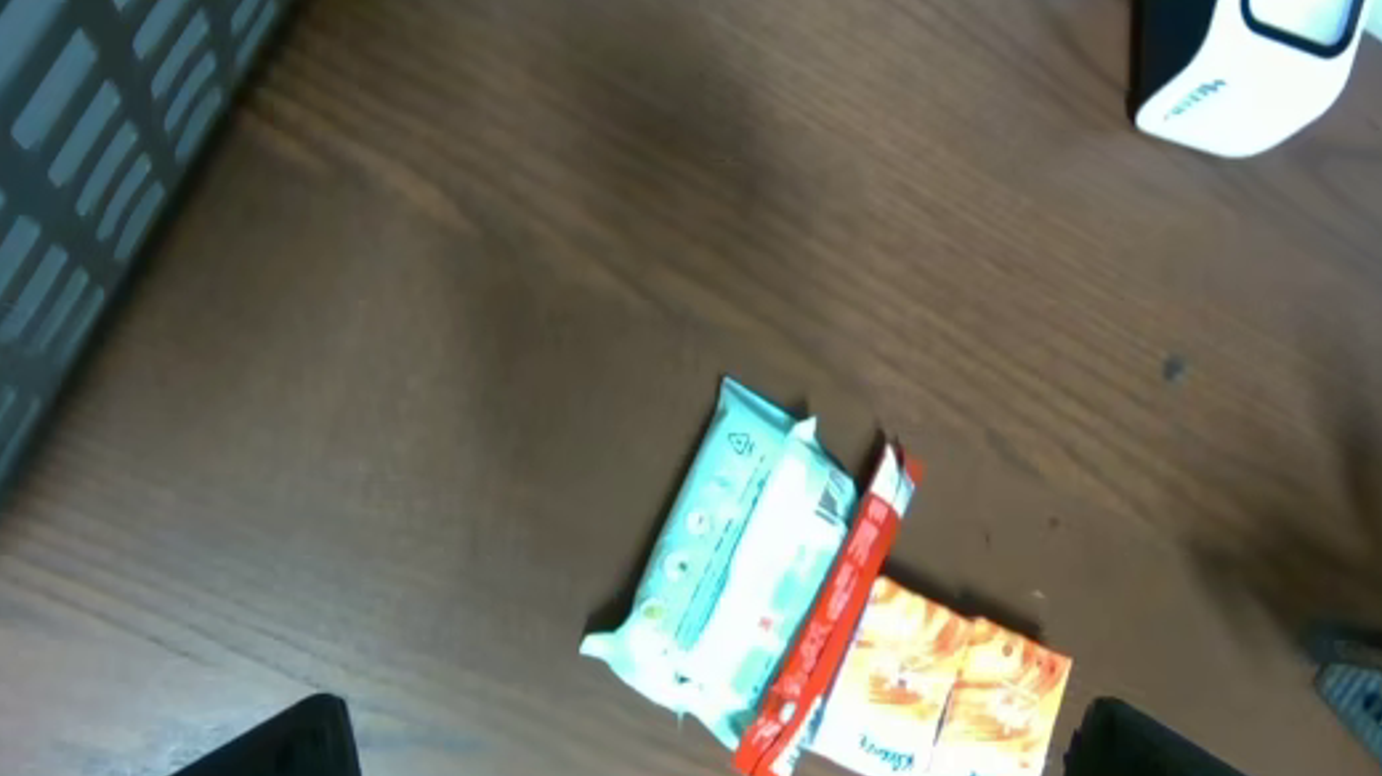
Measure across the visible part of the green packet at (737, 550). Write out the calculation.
True size ~ 12.7 cm
Endpoints: (657, 699), (807, 421)
Size in pixels = sqrt((807 - 657)**2 + (699 - 421)**2) = 316 px
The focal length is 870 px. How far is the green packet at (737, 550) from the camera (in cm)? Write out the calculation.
Distance = focal length * true size / size in pixels = 870 * 12.7 / 316 = 35.0 cm
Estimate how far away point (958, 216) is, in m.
0.41
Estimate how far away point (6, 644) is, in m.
0.28
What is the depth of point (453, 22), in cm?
34.8
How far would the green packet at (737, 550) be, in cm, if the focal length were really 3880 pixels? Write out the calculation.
Distance = focal length * true size / size in pixels = 3880 * 12.7 / 316 = 155.9 cm
